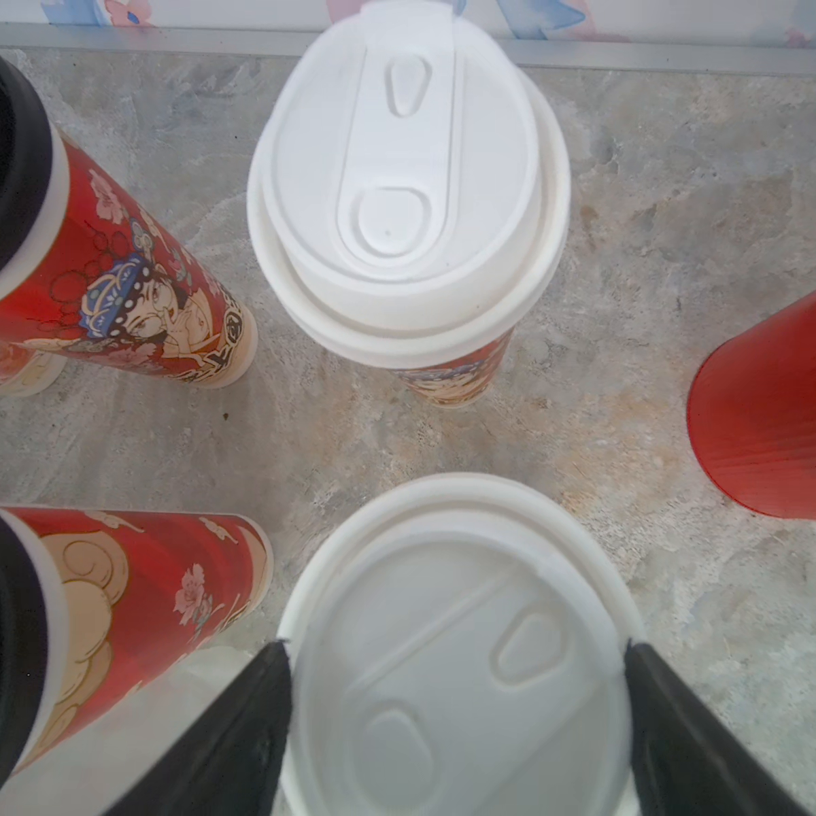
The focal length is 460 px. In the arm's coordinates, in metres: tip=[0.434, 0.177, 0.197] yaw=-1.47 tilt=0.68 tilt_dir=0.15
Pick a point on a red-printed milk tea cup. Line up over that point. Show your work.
Red-printed milk tea cup: pixel (455, 691)
Spot straight below the gripper: (471, 657)
Offset right in the image ≈ -0.004 m
Offset up in the image ≈ -0.007 m
Image right, in the arm's axes = (cos(yaw), sin(yaw)) = (cos(-1.47), sin(-1.47)) = (0.101, -0.995)
Image up, in the arm's axes = (-sin(yaw), cos(yaw)) = (0.995, 0.101)
Move = offset right × image right + offset up × image up = -0.004 × (0.101, -0.995) + (-0.007) × (0.995, 0.101) = (-0.007, 0.003) m
Goal = tip + move = (0.434, 0.177) + (-0.007, 0.003) = (0.427, 0.180) m
Length of the move = √((-0.007)² + 0.003²) = 0.008 m
Lined up already (within 0.02 m)? 0.008 < 0.02, so yes
